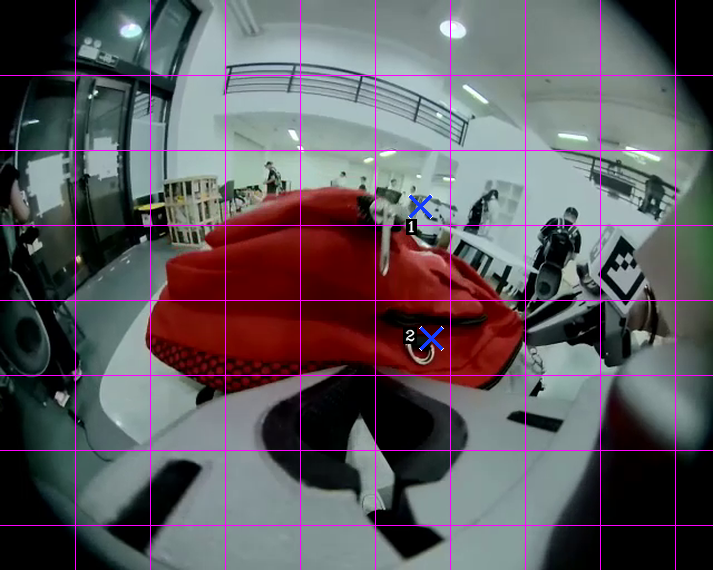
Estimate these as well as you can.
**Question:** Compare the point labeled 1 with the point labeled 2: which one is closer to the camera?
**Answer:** point labeled 2

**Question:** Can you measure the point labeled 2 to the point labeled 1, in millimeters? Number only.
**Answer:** 3947

